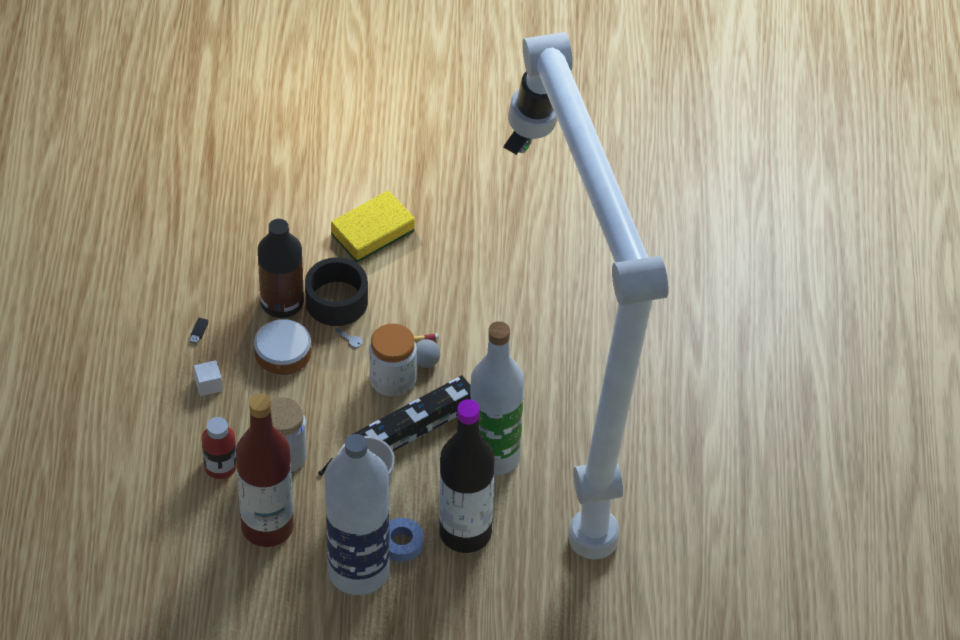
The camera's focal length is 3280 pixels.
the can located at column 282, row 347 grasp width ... 0.08 m.
